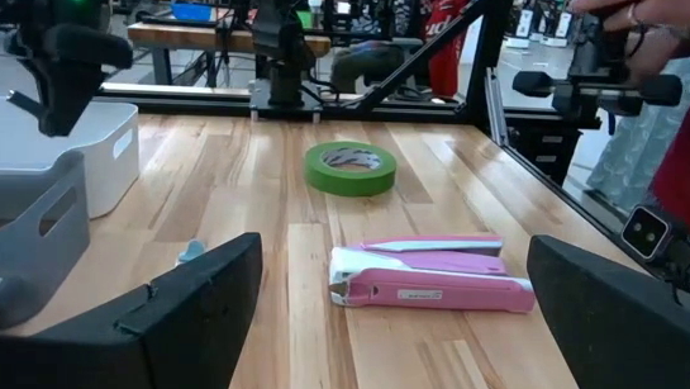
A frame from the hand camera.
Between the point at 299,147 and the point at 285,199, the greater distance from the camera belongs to the point at 299,147.
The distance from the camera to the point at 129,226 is 42 cm.
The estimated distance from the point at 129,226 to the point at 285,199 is 16 cm.
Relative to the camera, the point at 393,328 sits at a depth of 32 cm.
